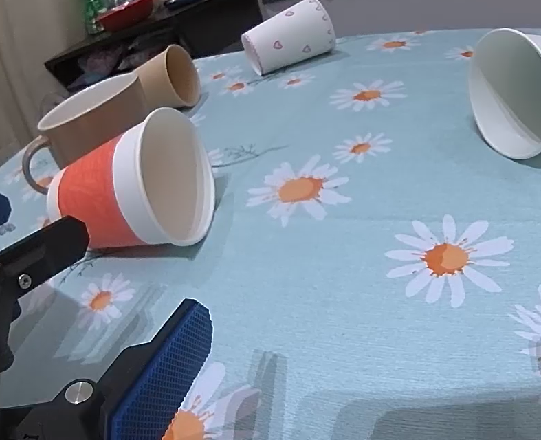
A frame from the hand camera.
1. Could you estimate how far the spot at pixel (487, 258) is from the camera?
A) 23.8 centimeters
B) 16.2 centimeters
B
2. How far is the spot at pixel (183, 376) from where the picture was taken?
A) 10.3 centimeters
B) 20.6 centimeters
A
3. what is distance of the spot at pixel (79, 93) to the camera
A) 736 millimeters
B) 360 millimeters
B
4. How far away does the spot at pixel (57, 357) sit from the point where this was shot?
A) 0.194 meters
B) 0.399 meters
A
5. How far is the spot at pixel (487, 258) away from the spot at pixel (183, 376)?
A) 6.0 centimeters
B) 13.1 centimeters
B
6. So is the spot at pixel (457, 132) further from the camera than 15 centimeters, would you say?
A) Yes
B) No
A
